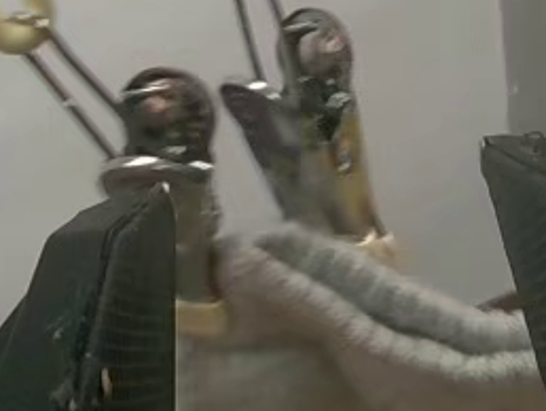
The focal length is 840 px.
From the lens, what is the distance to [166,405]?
8.9 cm

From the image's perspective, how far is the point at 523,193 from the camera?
9.2cm

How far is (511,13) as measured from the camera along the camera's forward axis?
99.3 centimetres

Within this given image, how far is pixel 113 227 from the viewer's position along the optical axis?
8.8 centimetres

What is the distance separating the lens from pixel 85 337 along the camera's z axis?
7.3 centimetres

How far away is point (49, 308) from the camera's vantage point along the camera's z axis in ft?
0.251
